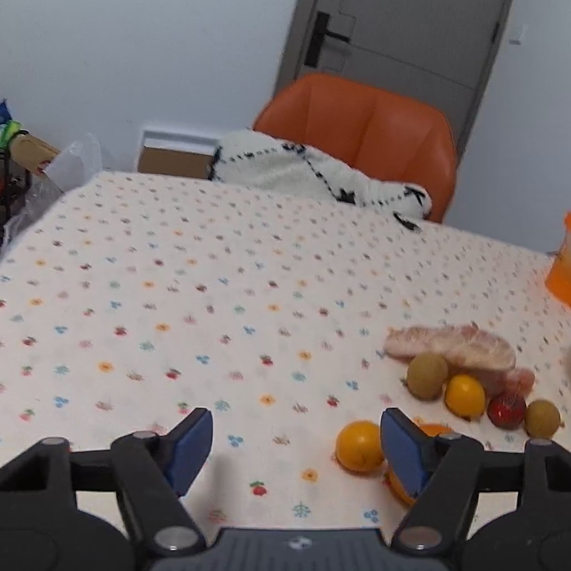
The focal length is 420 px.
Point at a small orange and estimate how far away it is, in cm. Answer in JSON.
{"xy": [357, 450], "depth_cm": 18.7}
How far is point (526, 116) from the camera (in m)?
1.285
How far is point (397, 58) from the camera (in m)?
1.438
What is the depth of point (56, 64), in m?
1.230
